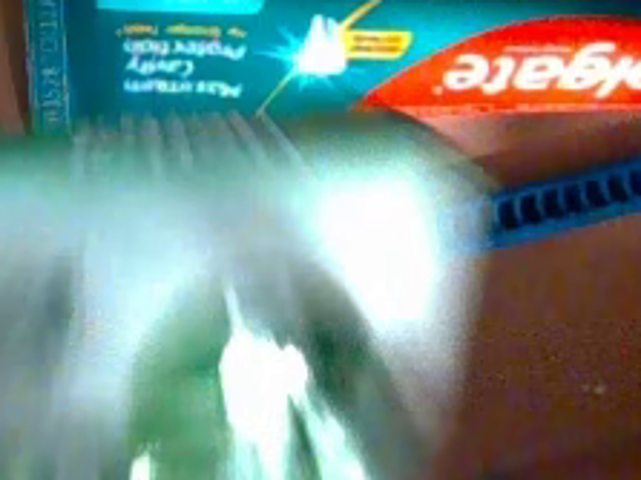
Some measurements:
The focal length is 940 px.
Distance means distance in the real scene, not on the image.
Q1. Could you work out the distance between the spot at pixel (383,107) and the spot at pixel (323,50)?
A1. approximately 1.5 cm

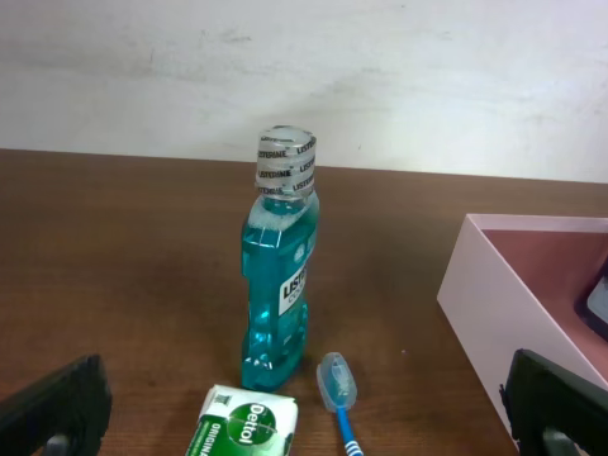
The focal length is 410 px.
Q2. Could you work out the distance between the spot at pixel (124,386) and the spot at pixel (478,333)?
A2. approximately 25.9 cm

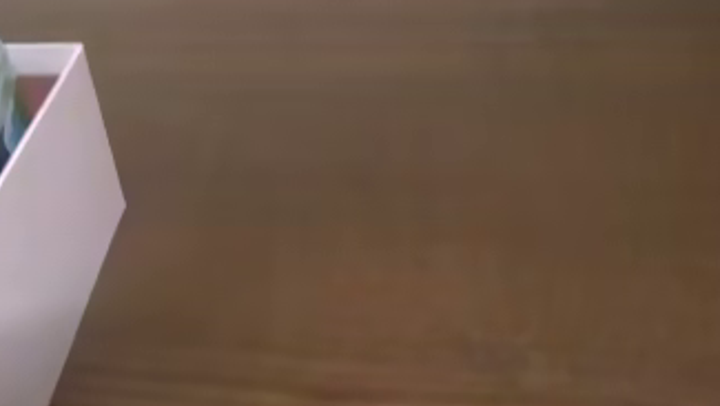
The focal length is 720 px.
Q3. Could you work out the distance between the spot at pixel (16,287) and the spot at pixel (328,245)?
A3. approximately 15.1 cm

